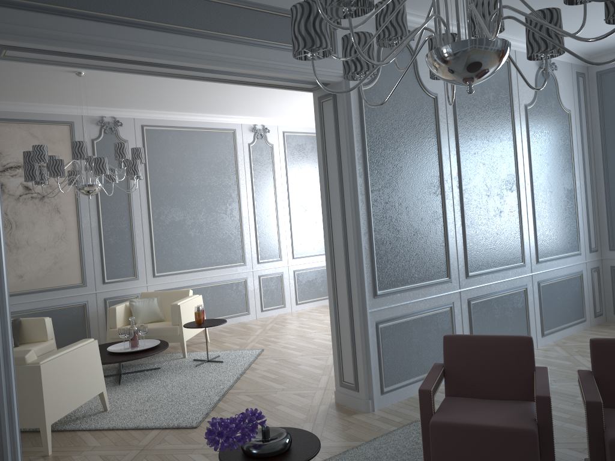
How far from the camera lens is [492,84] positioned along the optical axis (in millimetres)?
4498

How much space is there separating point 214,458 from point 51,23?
240 cm

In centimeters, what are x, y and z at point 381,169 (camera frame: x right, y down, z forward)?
(51, -36, 367)

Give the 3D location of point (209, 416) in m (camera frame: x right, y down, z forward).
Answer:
(-0.68, 1.35, 3.67)

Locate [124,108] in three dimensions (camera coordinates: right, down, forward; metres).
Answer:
(-2.13, -1.31, 6.19)

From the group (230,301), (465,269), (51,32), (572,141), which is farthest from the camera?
(230,301)

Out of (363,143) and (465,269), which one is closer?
(363,143)

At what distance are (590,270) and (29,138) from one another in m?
5.97

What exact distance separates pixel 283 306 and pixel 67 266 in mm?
2919

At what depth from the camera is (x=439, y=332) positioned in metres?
3.96

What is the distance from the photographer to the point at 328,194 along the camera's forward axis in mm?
3676

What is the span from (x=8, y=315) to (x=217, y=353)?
3.25 m

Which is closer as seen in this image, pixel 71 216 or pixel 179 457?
pixel 179 457

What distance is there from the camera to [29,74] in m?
4.64

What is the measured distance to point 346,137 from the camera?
3507mm

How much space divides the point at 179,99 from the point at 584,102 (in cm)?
430

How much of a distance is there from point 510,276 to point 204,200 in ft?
12.8

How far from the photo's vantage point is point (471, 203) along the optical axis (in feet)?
14.0

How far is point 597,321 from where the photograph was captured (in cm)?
544

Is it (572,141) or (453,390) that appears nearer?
(453,390)

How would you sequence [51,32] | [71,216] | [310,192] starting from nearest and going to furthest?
[51,32] < [71,216] < [310,192]

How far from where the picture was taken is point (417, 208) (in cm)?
387

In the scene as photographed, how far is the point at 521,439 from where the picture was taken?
2226 millimetres
